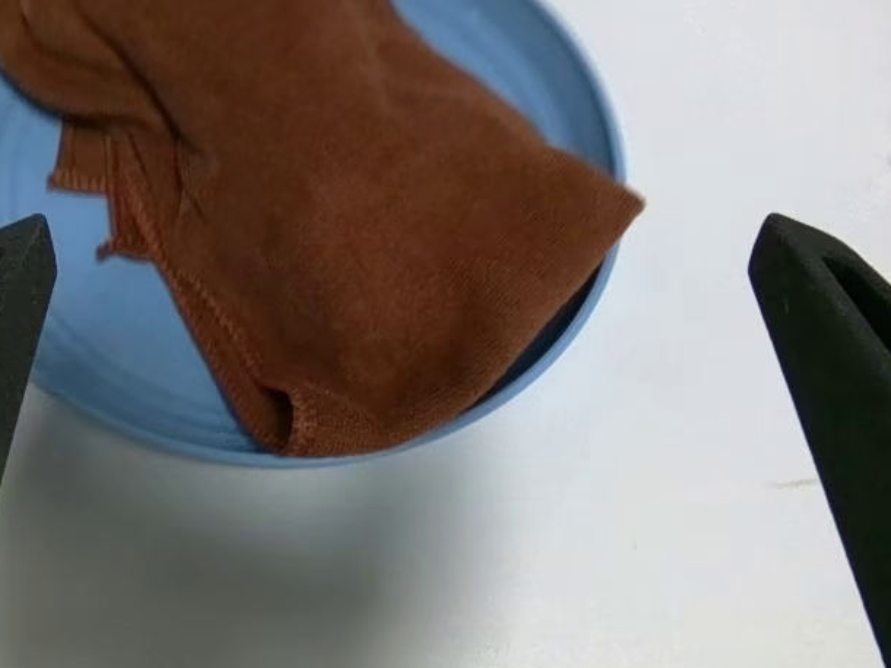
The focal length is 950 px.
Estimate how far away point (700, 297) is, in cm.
28.9
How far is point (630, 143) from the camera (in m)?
0.316
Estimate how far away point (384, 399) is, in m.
0.228
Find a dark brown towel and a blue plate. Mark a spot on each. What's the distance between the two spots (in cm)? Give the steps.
Dark brown towel: at (371, 231), depth ≈ 23.1 cm
Blue plate: at (117, 355), depth ≈ 25.8 cm
Difference across the image ≈ 7.5 cm
Depth difference = 25.8 − 23.1 = 2.7 cm
Total distance = √(difference across the image² + depth difference²) = √(7.5² + 2.7²) = 8.0 cm
